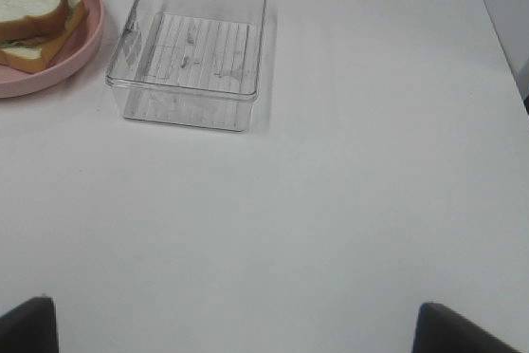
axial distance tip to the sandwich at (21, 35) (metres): 0.38
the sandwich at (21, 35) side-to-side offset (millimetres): left 195
